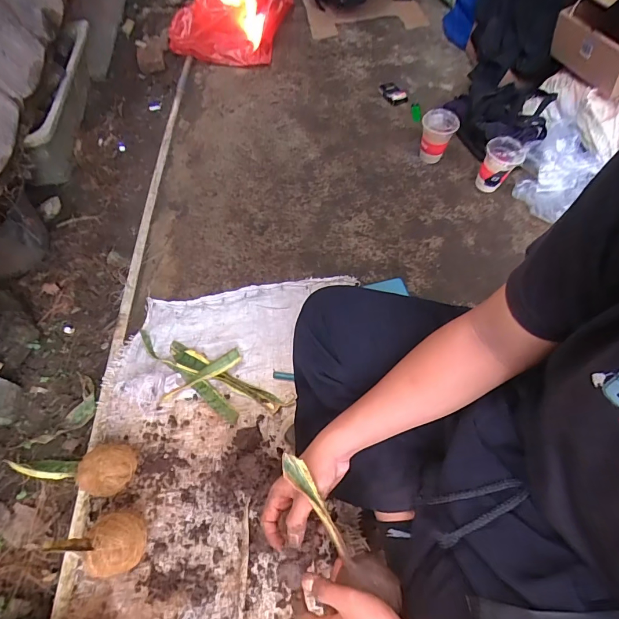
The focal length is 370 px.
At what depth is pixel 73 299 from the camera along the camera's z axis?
0.82m

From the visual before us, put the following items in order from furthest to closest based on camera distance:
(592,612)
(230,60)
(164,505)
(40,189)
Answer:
1. (230,60)
2. (40,189)
3. (164,505)
4. (592,612)

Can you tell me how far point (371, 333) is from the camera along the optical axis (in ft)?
1.80

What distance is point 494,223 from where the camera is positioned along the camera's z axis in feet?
3.13

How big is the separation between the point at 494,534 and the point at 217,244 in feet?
2.52

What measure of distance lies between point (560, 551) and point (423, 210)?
2.591 feet

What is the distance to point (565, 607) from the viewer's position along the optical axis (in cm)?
34.9

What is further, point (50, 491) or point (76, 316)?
point (76, 316)

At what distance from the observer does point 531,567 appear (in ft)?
1.24

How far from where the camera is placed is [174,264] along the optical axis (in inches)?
34.43

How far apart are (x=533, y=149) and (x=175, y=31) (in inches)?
42.63

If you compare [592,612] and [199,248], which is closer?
[592,612]

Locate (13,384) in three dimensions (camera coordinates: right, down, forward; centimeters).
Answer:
(-55.3, 14.0, 69.7)

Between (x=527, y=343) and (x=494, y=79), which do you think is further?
(x=494, y=79)

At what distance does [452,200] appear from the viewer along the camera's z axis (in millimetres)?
1010

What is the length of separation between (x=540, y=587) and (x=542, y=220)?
0.85m

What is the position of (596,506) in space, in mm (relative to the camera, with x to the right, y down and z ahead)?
(247, 170, 321)

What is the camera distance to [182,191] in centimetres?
99.5

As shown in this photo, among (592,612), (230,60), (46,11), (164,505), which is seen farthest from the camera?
(230,60)

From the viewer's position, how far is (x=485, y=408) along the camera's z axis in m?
0.45

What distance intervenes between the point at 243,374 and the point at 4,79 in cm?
65.7

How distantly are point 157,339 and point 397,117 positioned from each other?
1.03 meters

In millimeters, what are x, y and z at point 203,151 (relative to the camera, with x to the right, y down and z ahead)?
(-299, -443, 1048)
